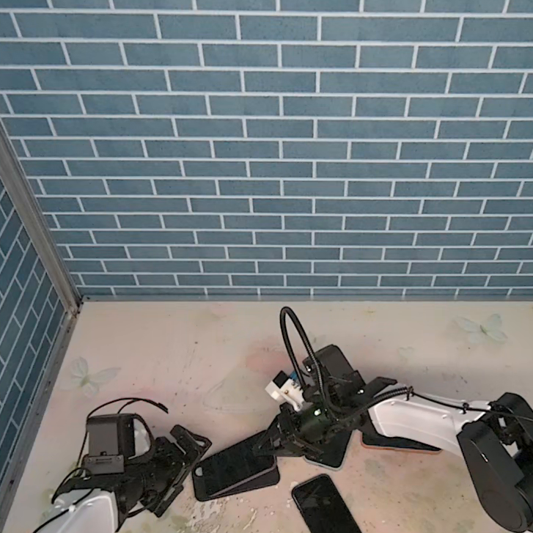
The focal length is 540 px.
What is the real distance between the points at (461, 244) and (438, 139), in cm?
25.8
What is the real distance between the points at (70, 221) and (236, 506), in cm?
67.6
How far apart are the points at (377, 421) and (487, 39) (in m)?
0.62
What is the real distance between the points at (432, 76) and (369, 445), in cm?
64.0
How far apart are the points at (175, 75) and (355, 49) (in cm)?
29.5
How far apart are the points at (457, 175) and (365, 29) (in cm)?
32.0
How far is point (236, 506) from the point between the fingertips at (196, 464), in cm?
10.1
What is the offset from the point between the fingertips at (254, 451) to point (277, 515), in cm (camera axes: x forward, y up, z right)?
0.1, -10.8, 3.8
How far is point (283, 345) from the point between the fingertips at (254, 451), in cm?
18.5
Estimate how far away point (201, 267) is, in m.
1.21
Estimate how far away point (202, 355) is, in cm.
113.4
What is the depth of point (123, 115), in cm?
94.1
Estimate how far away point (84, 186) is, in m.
1.05
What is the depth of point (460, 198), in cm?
106.9
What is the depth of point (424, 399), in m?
0.68
